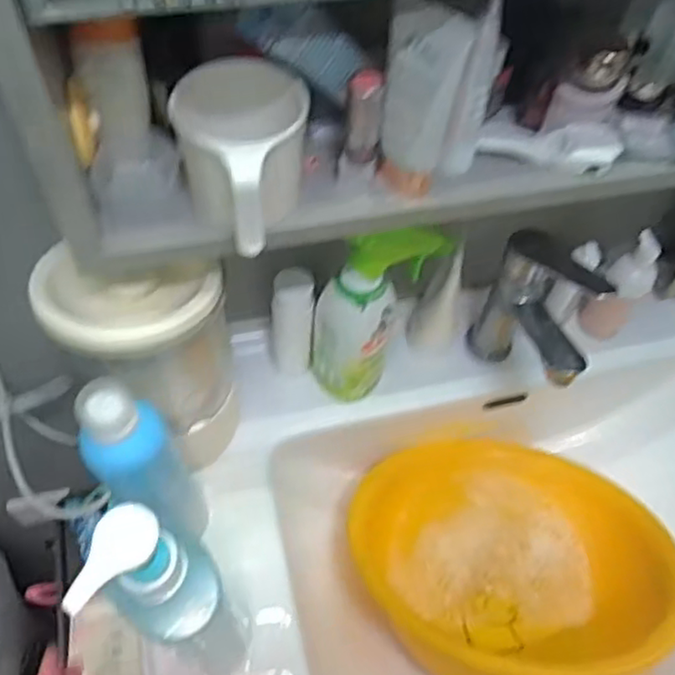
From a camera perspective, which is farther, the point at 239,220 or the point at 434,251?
the point at 434,251

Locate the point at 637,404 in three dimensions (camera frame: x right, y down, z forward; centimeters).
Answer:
(40.1, 9.0, 89.0)

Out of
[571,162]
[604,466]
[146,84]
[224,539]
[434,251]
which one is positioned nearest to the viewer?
[146,84]

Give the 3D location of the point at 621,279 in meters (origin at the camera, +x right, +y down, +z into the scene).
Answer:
(0.295, -0.060, 0.691)

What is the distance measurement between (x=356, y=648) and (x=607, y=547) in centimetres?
28.2

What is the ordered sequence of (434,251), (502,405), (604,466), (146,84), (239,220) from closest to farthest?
(239,220) → (146,84) → (434,251) → (502,405) → (604,466)

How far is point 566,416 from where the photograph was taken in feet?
3.138

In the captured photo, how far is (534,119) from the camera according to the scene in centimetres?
47.5

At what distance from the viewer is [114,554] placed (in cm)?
34.1

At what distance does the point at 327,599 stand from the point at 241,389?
234mm

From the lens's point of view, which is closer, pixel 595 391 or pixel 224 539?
pixel 224 539

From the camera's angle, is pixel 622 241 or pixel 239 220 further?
pixel 622 241

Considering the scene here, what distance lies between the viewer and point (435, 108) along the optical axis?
1.260 feet

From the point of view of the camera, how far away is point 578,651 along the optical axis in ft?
2.063

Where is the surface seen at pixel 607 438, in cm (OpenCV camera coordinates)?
(37.3, 13.9, 92.0)

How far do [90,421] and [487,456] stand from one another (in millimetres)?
470

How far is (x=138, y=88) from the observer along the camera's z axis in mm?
409

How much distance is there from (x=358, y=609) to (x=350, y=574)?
35mm

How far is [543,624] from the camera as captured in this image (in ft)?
2.263

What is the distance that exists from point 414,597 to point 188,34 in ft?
1.869

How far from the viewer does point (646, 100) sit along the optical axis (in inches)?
19.16

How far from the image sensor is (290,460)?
68.2 cm

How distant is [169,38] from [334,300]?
0.259 metres
